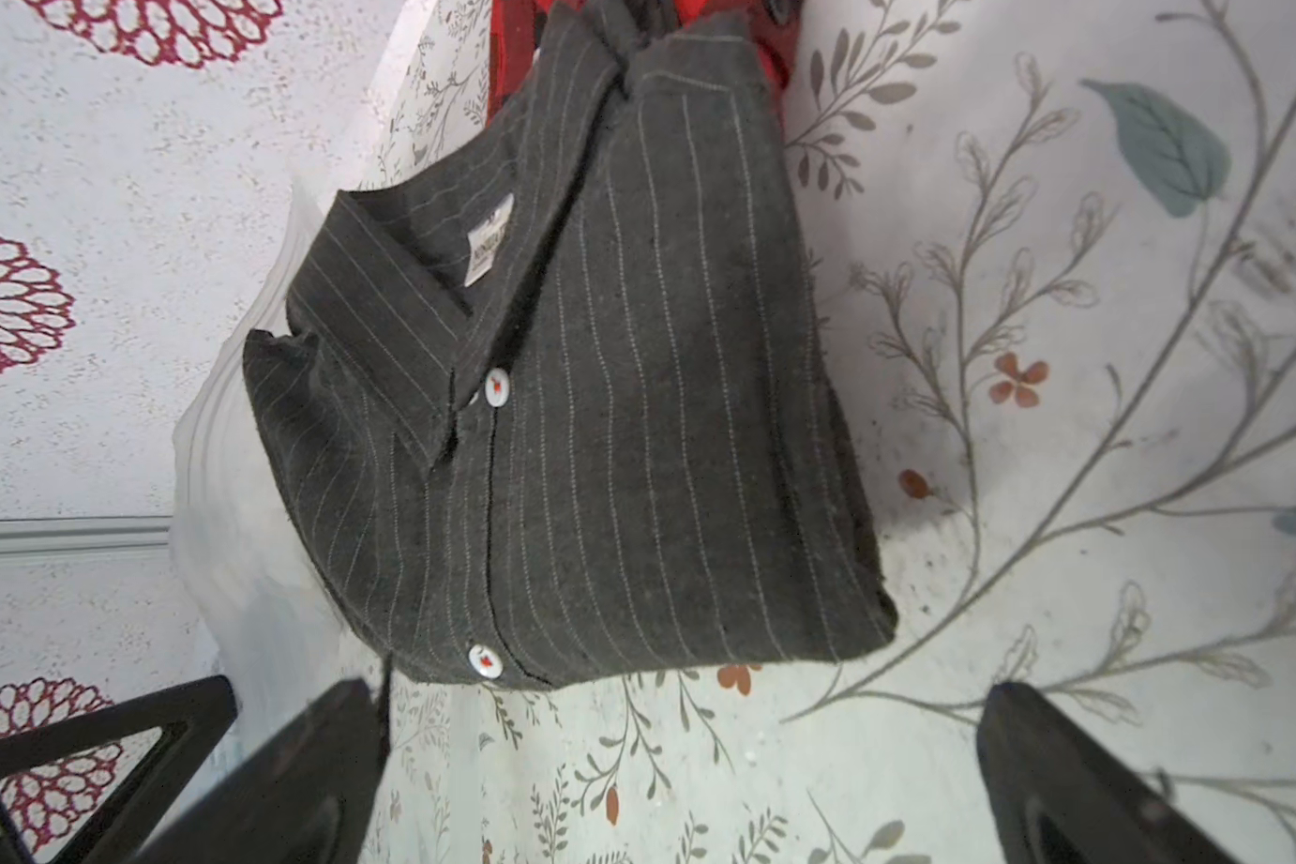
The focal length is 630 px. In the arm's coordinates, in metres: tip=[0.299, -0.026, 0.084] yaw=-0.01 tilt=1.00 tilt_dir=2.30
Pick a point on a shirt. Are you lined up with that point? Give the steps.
Shirt: pixel (555, 427)
Going straight down, the gripper lands at: (930, 645)
Gap right in the picture ≈ -0.073 m
Gap up in the picture ≈ 0.048 m
Picture right, in the arm's axes = (cos(yaw), sin(yaw)) = (cos(-0.01), sin(-0.01)) = (1.000, -0.010)
Picture up, in the arm's axes = (-sin(yaw), cos(yaw)) = (0.010, 1.000)
Move = gap right · picture right + gap up · picture up = -0.073 · (1.000, -0.010) + 0.048 · (0.010, 1.000) = (-0.073, 0.049) m
Goal = tip + move = (0.299, -0.026) + (-0.073, 0.049) = (0.226, 0.023) m
Length of the move = √((-0.073)² + 0.049²) = 0.088 m
Lined up (within 0.02 m)? 0.088 ≥ 0.02, so no
